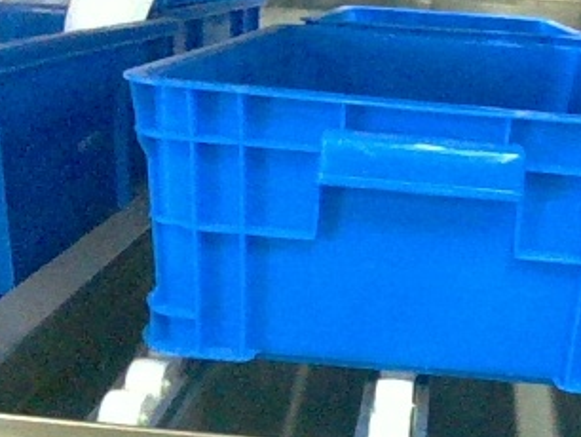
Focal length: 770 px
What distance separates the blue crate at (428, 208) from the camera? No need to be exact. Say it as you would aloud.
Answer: Thirty-nine centimetres
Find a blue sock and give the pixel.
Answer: Can't see any blue sock
